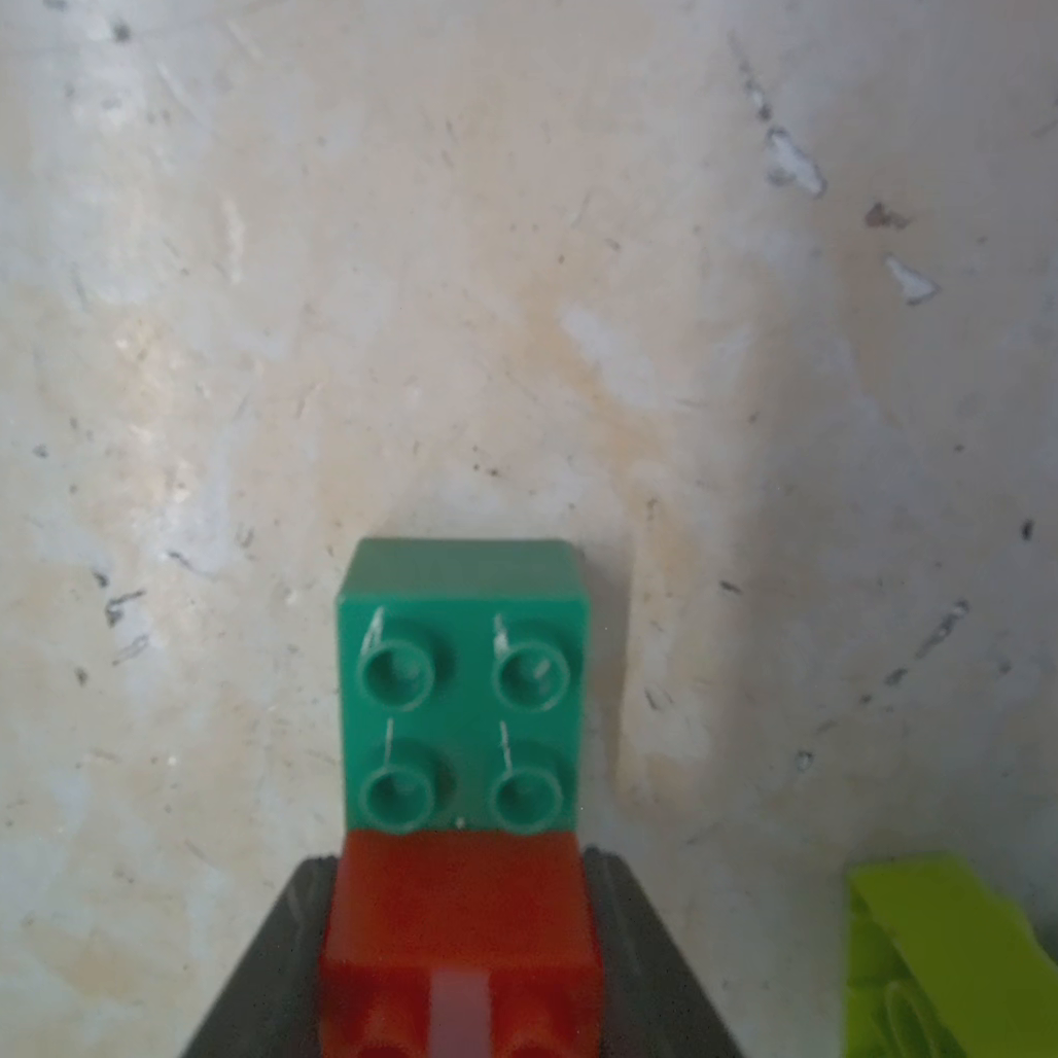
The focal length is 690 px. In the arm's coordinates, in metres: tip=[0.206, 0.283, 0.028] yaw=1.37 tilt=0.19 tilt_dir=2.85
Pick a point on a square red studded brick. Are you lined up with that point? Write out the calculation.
Square red studded brick: pixel (458, 938)
Spot straight below the gripper: (471, 874)
Gap right in the image ≈ -0.002 m
Gap up in the image ≈ 0.008 m (measured in the arm's xy plane; from this camera angle, the point appears below the landing spot)
Image right, in the arm's axes = (cos(yaw), sin(yaw)) = (cos(1.37), sin(1.37)) = (0.199, 0.980)
Image up, in the arm's axes = (-sin(yaw), cos(yaw)) = (-0.980, 0.199)
Move = gap right · image right + gap up · image up = -0.002 · (0.199, 0.980) + 0.008 · (-0.980, 0.199) = (-0.008, 0.000) m
New position = tip + move = (0.206, 0.283) + (-0.008, 0.000) = (0.198, 0.283) m
Distance to move = √((-0.008)² + 0.000²) = 0.008 m
Lined up (within 0.02 m)? 0.008 < 0.02, so yes
